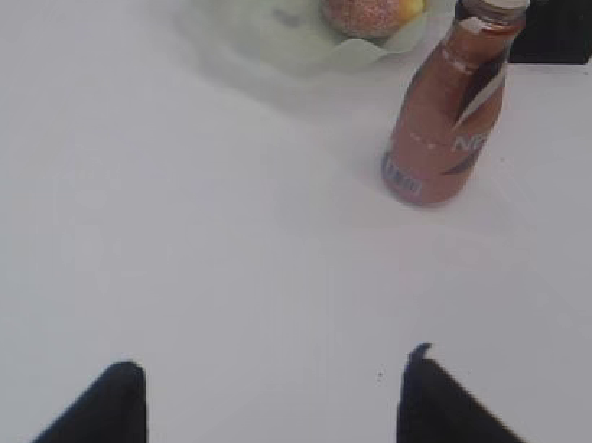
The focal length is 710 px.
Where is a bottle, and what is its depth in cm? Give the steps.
Location: (454, 97)
Endpoints: (425, 60), (503, 91)
Size in pixels = √((503 − 425)² + (91 − 60)²) = 84 px
Physical size ≈ 4.7 cm
Distance from the camera = focal length × physical size / size in pixels = 710 × 4.7 / 84 = 39.7 cm
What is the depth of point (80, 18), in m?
0.56
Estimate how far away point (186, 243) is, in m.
0.43
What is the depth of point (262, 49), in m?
0.56
